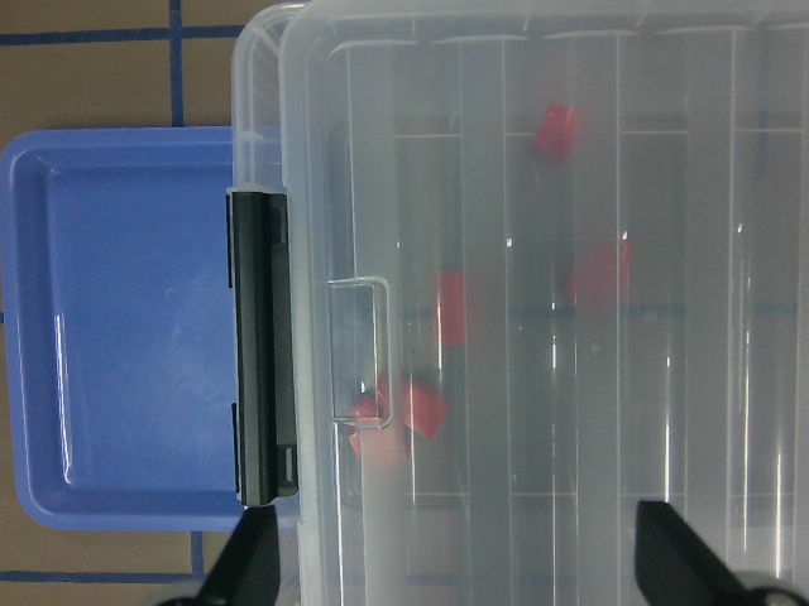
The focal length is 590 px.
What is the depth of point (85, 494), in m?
0.514
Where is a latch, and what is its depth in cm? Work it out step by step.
Location: (258, 341)
Endpoints: (237, 349), (291, 347)
Size in pixels = sqrt((291 - 237)^2 + (349 - 347)^2) = 54 px
Real size: about 3.0 cm
Depth = focal length * real size / size in pixels = 590 * 3.0 / 54 = 32.8 cm
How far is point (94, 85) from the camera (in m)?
0.490
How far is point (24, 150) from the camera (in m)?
0.466
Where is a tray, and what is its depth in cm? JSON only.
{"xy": [125, 328], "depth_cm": 50.5}
